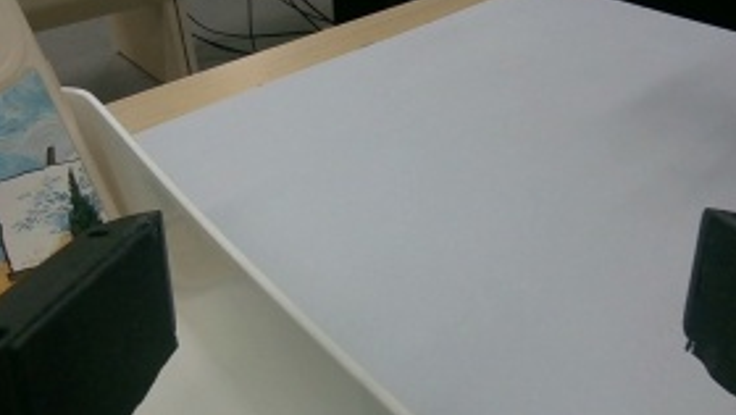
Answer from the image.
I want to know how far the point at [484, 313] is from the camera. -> 272 millimetres
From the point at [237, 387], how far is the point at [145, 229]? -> 162 millimetres
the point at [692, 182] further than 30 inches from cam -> no
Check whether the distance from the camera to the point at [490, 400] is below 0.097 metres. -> no
